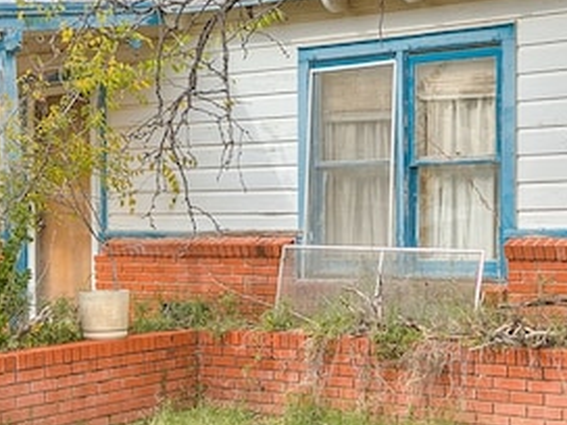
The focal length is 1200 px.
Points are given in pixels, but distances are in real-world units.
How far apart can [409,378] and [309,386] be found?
0.78 metres

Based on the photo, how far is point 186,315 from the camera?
9565mm

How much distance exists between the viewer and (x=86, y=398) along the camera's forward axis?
800cm

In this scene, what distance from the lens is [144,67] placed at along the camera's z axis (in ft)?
30.2

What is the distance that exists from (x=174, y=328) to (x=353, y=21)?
280 cm

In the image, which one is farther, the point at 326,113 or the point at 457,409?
the point at 326,113

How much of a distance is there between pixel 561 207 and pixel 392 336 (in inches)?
61.7

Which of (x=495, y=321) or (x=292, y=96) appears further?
(x=292, y=96)

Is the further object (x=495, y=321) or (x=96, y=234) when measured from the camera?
(x=96, y=234)

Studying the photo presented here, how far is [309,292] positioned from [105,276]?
7.80 ft

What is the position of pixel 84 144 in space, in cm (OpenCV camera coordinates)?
(-149, -51, 894)

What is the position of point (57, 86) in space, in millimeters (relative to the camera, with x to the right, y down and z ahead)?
(-2060, -1147, 10806)

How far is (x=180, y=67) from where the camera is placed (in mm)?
9238

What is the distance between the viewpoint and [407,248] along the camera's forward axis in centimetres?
903

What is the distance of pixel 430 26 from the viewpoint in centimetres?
915

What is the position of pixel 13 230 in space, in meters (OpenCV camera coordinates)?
(-1.86, 0.12, 8.23)

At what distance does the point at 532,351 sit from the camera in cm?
765

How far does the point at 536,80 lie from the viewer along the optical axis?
8.66 meters

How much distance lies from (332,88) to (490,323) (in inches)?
105

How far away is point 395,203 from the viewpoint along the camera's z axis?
9.34 metres

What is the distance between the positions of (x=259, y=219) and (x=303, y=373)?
1.93m
